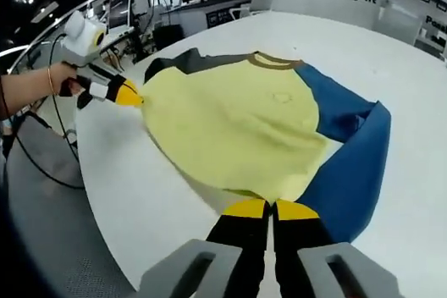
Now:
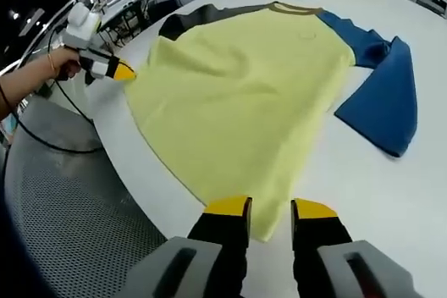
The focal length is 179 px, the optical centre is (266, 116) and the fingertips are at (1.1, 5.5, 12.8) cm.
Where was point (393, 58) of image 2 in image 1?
[366, 132]
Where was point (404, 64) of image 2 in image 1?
[378, 140]
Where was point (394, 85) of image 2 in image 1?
[363, 165]
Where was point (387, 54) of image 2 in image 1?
[358, 128]
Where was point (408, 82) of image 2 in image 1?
[378, 162]
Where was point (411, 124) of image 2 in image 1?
[372, 207]
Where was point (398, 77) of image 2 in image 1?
[368, 155]
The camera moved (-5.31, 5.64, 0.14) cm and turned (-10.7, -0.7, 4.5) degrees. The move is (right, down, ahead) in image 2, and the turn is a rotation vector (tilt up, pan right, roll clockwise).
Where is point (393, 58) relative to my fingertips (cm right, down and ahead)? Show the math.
In image 1: (366, 132)
Lens distortion: too large to triangulate
Depth ≈ 21.1 cm
Right of the camera ≈ 19.1 cm
Down from the camera ≈ -8.8 cm
From the fingertips = (right, down, depth) − fingertips = (19.1, -8.8, 21.1) − (1.1, 5.5, 12.8) = (18.0, -14.3, 8.3) cm
If I closed now, would that point be between the fingertips? no
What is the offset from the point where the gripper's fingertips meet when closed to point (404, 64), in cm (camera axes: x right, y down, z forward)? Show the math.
In image 1: (378, 140)
Lens distortion: too large to triangulate
Depth ≈ 20.6 cm
Right of the camera ≈ 21.0 cm
Down from the camera ≈ -8.0 cm
From the fingertips = (right, down, depth) − fingertips = (21.0, -8.0, 20.6) − (1.1, 5.5, 12.8) = (19.9, -13.5, 7.8) cm
If I closed now, would that point be between the fingertips? no
